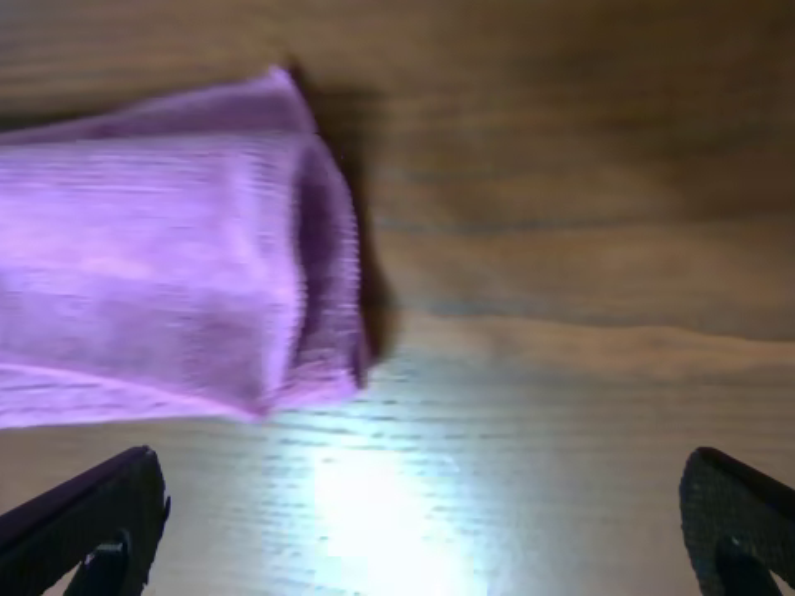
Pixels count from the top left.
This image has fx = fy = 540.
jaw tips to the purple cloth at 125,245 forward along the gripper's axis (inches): 3.2
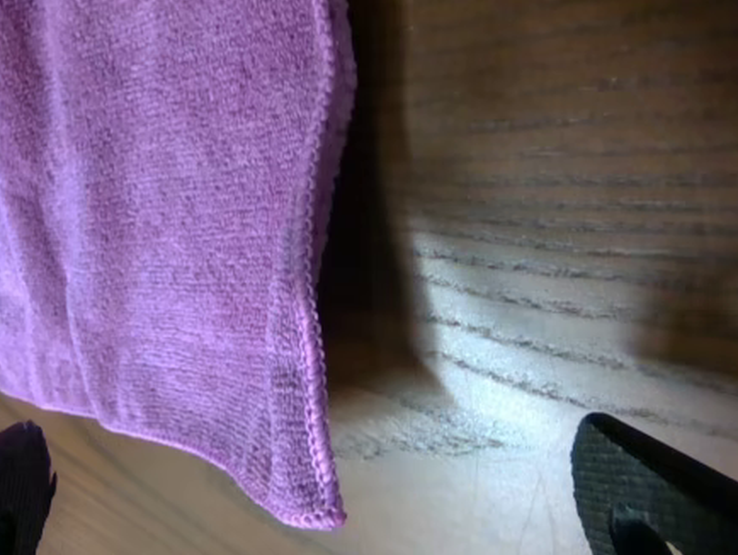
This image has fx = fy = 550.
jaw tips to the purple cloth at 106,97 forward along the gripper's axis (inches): 3.9
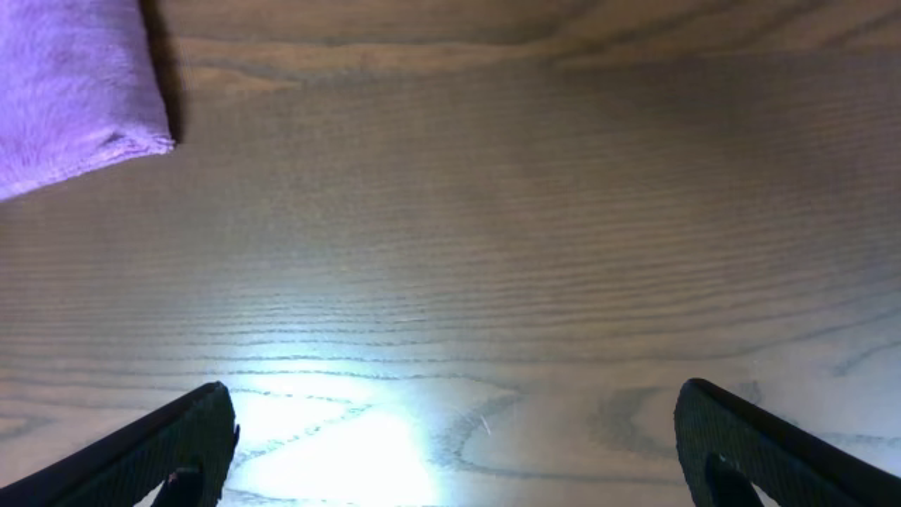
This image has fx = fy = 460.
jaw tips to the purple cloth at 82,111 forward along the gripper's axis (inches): 6.7
